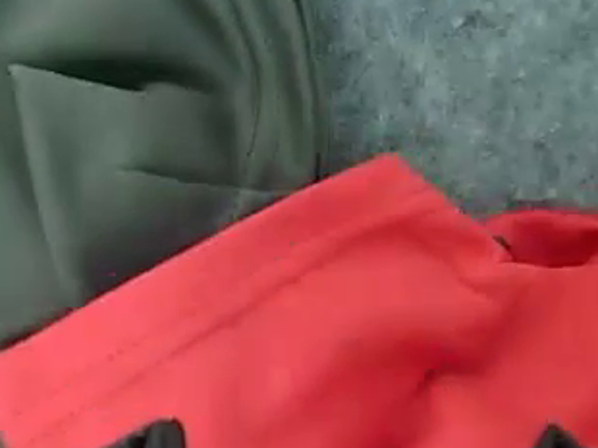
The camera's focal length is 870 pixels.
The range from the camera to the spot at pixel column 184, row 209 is eighteen centimetres.
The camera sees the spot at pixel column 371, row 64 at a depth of twenty-one centimetres.
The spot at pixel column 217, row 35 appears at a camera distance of nineteen centimetres.
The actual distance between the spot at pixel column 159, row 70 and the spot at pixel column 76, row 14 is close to two centimetres.
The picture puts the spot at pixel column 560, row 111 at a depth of twenty-two centimetres.
